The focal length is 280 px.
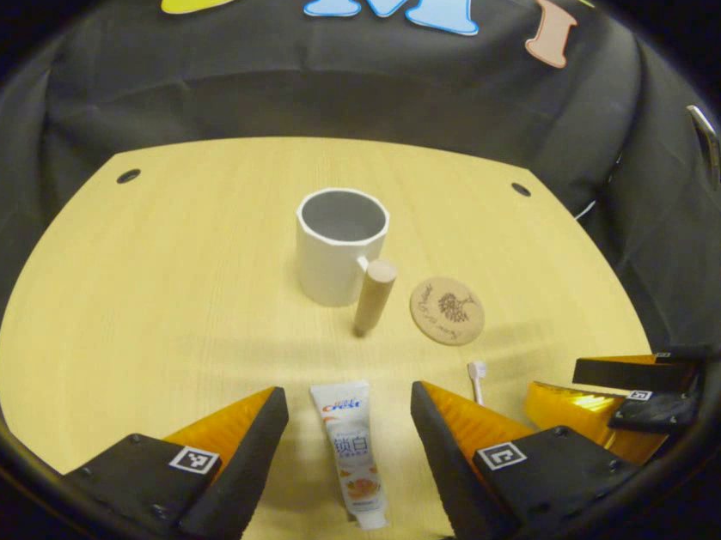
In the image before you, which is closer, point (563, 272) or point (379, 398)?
point (379, 398)

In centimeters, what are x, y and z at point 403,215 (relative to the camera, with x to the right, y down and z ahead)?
(5.8, -8.2, 35.9)

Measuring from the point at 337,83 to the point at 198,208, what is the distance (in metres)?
0.392

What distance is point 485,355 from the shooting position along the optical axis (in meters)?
0.243

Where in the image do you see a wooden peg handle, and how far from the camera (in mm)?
(374, 296), 186 mm

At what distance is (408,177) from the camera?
432 millimetres

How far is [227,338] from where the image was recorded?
0.215 meters

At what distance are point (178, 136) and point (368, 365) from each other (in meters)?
0.645

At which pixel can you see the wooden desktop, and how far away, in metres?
[159, 294], 0.227 metres

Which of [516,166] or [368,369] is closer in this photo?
[368,369]

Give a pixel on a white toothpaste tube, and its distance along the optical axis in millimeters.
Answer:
(350, 453), 159 millimeters

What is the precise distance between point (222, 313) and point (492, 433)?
0.236 meters

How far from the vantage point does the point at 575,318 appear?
0.959 feet

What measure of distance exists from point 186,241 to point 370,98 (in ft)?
1.548

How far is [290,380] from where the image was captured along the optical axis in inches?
7.98

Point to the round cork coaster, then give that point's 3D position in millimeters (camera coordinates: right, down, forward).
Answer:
(447,311), at (89, 48, 269)

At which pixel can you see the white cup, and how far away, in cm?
(338, 245), 19.0 cm

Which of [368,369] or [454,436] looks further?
[368,369]

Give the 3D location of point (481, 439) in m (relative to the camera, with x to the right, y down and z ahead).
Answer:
(0.046, 0.072, 0.077)

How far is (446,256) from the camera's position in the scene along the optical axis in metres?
0.324

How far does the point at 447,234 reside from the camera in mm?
351

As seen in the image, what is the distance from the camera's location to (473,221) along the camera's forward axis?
381 millimetres
